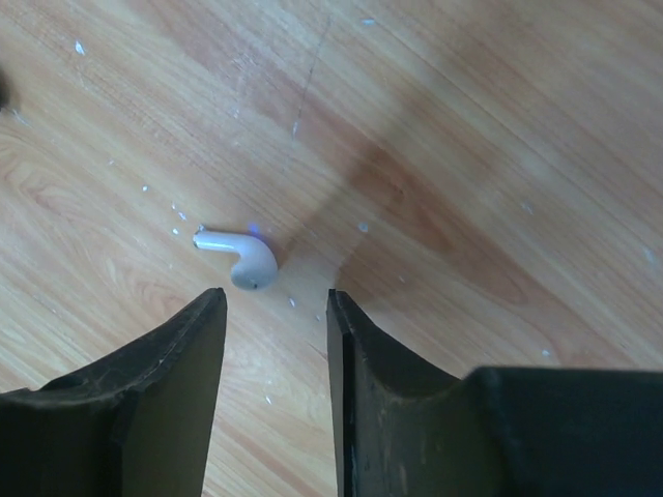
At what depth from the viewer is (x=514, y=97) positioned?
112 mm

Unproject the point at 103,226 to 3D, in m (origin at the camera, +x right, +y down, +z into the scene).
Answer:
(-0.087, -0.009, 0.162)

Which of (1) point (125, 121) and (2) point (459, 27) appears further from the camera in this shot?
(1) point (125, 121)

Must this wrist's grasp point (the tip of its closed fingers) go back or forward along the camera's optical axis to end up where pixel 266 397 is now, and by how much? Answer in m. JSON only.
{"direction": "forward", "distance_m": 0.038}

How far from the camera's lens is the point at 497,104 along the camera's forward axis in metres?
0.114

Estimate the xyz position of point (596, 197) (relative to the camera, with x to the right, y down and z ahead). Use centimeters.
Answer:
(6.7, -1.3, 12.0)

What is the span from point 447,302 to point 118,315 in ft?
0.442

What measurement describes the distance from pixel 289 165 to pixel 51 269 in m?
0.123

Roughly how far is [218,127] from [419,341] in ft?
0.315

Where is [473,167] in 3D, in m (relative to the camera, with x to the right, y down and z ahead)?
(0.038, -0.022, 0.122)

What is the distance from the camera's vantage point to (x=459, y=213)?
0.129 m

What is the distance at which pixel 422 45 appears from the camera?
0.111 meters

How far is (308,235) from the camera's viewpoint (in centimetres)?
14.4

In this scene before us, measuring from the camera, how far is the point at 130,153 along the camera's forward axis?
14.4 cm

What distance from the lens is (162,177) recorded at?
0.146 m

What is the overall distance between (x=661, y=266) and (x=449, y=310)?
56 mm

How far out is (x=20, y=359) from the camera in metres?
0.220

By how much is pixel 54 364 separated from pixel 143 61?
16.8 centimetres

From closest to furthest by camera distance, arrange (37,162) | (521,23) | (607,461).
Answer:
(607,461) < (521,23) < (37,162)

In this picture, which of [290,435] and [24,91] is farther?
[290,435]

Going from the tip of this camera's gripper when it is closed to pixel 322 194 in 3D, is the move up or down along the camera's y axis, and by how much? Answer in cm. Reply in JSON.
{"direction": "up", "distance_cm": 3.4}

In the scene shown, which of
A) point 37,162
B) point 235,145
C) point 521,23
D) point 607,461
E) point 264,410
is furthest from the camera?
point 264,410

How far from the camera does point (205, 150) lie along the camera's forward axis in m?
0.137

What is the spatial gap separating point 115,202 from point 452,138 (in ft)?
0.382

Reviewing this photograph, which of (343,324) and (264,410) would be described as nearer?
(343,324)

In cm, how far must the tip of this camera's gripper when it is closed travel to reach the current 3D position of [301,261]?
1.7

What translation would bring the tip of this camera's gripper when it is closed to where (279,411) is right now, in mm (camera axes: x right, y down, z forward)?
(-2, 53, 41)
